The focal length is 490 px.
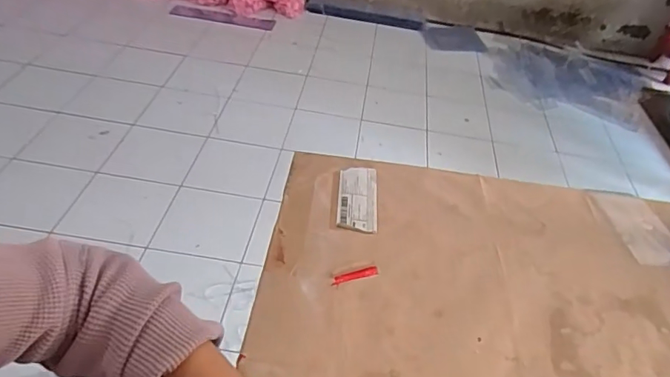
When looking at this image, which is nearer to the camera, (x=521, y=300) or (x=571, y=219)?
(x=521, y=300)

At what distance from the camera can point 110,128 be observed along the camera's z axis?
1.910 meters

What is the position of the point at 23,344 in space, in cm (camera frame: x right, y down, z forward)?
(-17.8, 8.9, 28.5)

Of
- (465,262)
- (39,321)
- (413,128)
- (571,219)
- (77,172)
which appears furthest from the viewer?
(413,128)

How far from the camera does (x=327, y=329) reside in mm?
383

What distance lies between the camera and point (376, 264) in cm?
43.7

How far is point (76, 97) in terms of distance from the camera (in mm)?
1997

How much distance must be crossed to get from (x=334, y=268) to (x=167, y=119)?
1711 millimetres

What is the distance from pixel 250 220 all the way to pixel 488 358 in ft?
4.690

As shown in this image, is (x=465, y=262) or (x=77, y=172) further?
(x=77, y=172)

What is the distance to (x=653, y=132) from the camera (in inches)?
91.12

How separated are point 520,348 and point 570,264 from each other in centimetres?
12.1

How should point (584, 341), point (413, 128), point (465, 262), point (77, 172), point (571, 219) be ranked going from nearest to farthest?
point (584, 341) < point (465, 262) < point (571, 219) < point (77, 172) < point (413, 128)

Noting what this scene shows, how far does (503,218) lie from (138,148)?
165.3 cm

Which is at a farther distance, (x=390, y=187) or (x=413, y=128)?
(x=413, y=128)

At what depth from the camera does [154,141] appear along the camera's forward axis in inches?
74.75

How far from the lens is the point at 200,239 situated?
177.0 cm

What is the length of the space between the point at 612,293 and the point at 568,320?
61 millimetres

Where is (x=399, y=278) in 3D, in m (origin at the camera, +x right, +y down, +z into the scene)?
(0.058, 0.081, 0.428)

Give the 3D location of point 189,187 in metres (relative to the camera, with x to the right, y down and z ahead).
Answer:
(-0.514, -0.003, 1.757)

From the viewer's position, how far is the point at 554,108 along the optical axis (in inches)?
95.10

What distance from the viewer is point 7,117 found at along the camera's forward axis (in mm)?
1886

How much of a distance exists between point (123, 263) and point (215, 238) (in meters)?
1.452
